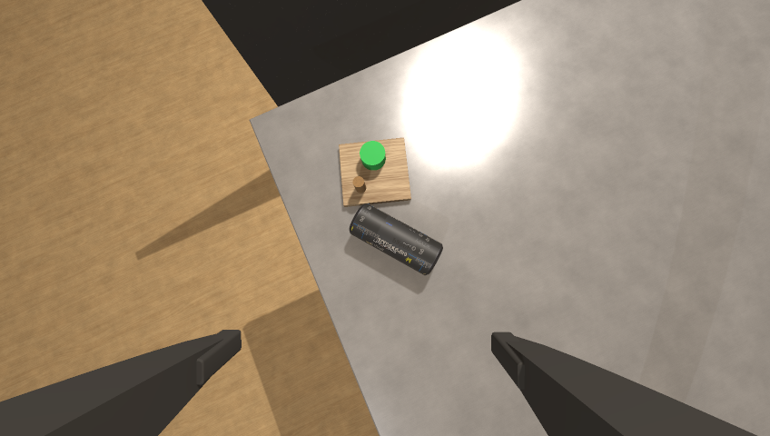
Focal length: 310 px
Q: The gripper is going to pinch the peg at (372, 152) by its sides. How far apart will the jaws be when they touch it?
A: Approximately 4 cm
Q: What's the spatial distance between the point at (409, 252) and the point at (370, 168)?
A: Approximately 15 cm
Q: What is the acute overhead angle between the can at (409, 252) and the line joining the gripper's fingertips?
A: Approximately 29°
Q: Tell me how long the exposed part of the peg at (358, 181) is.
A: Approximately 3 cm
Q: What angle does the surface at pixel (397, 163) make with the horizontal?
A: Approximately 0°
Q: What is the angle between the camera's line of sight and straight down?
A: Approximately 10°
